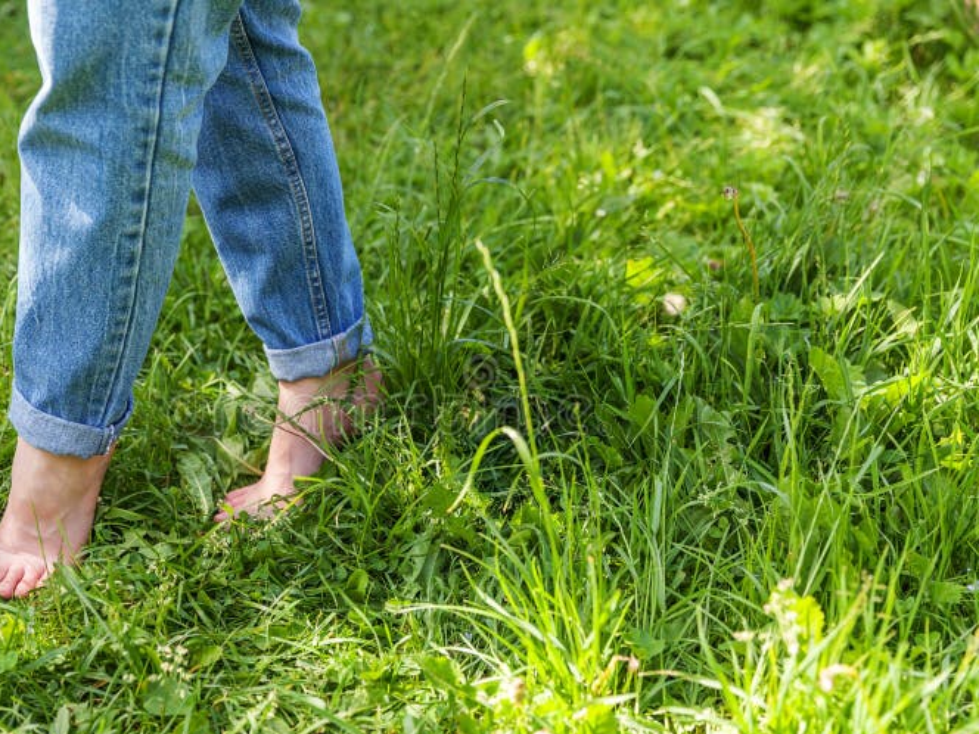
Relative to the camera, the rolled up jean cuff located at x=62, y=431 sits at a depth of 188.9 centimetres.
